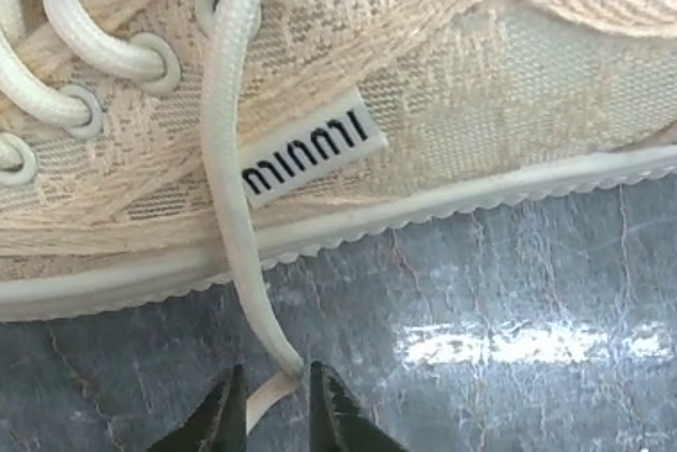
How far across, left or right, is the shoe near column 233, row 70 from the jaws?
0.005m left, more or less.
